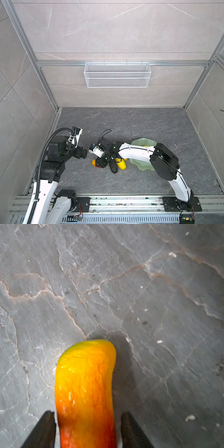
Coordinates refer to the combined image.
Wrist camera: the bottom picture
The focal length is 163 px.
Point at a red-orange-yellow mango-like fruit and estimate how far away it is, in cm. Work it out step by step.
Position in the image: (86, 401)
Opposite edges: (56, 405), (112, 405)
Size in pixels = 112 - 56 = 56 px
Actual size ≈ 3.1 cm
Depth = focal length · actual size / size in pixels = 163 · 3.1 / 56 = 9.0 cm
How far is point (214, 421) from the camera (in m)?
0.096
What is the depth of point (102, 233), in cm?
11.9
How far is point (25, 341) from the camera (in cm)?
13.5
